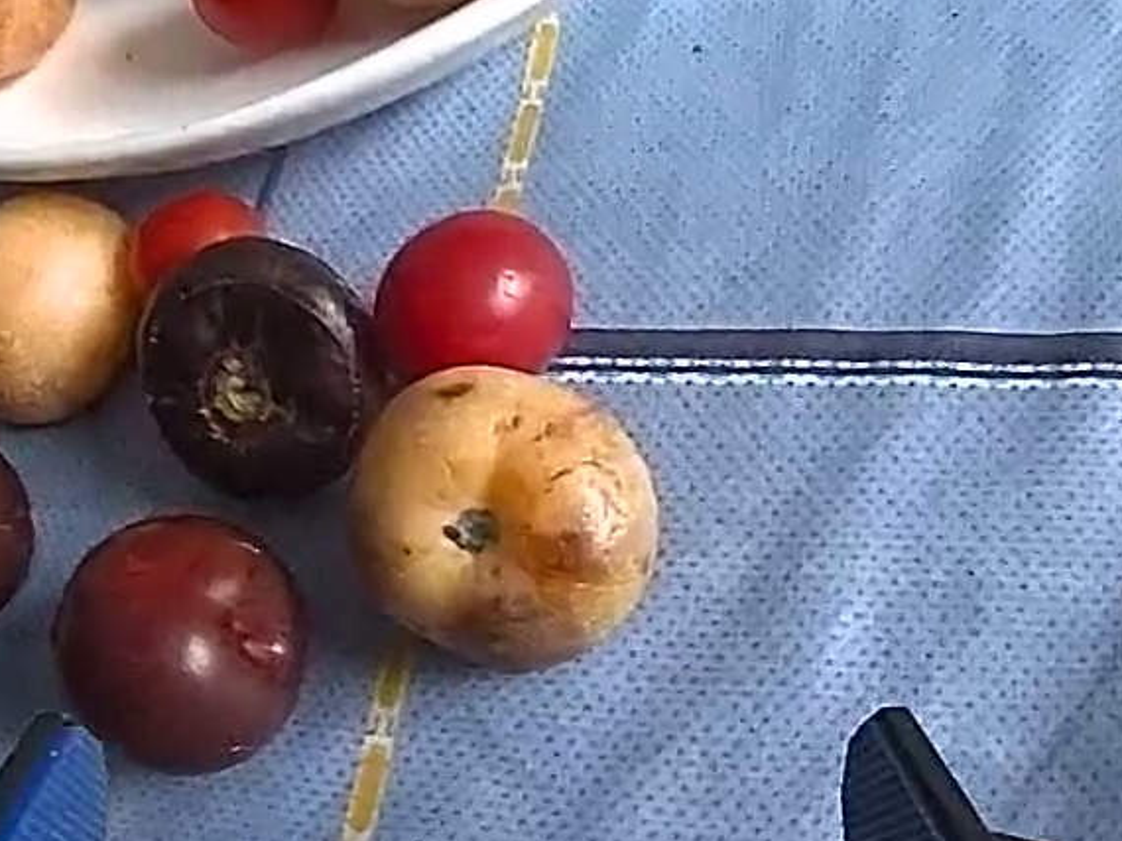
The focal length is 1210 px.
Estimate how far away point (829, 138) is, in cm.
20.8
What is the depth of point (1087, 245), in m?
0.18
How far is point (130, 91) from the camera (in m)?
0.25
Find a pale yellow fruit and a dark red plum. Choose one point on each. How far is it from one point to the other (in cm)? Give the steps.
Pale yellow fruit: pixel (504, 515), depth ≈ 16.2 cm
Dark red plum: pixel (180, 643), depth ≈ 16.5 cm
Gap in the image plane ≈ 4.9 cm
Depth gap = 16.5 − 16.2 = 0.3 cm
Total distance = √(gap in the image plane² + depth gap²) = √(4.9² + 0.3²) = 4.9 cm
